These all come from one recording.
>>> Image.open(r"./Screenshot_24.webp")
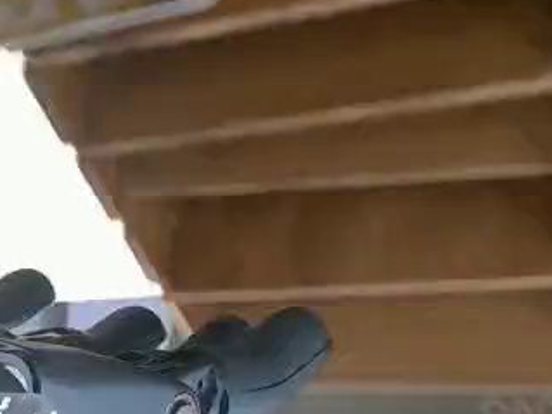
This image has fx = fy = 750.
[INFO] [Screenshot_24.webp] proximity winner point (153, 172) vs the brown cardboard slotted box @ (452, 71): The brown cardboard slotted box @ (452, 71).
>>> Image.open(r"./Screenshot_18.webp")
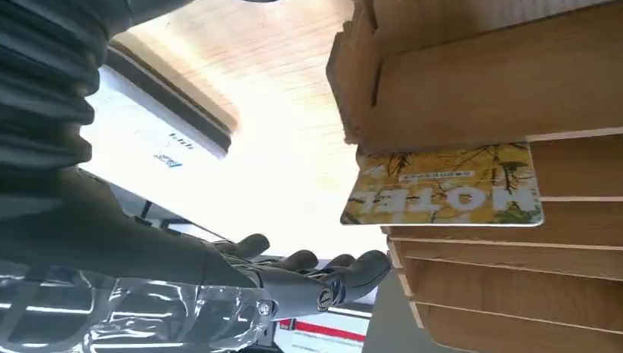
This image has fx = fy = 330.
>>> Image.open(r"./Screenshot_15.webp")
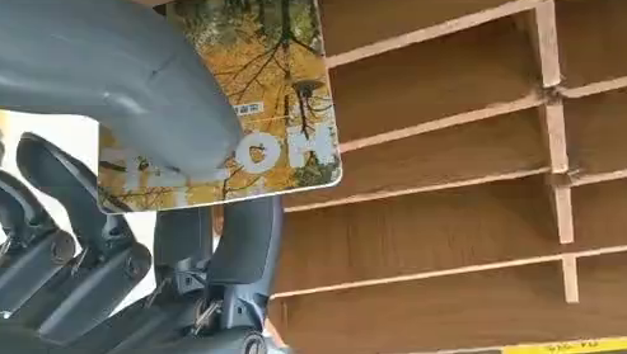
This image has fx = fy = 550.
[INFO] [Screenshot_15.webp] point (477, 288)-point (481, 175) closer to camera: Point (481, 175).
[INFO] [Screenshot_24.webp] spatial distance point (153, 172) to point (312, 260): 0.05 m.
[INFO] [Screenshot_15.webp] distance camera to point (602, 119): 0.17 m.
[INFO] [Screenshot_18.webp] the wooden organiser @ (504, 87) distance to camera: 0.11 m.
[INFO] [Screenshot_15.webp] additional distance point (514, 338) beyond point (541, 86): 0.04 m.
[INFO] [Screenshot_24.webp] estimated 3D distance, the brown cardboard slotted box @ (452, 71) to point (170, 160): 0.07 m.
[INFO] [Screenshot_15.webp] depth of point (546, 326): 0.19 m.
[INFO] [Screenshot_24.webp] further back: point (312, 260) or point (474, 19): Point (312, 260).
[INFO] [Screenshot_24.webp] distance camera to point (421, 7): 0.15 m.
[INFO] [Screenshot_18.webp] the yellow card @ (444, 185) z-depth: 0.10 m.
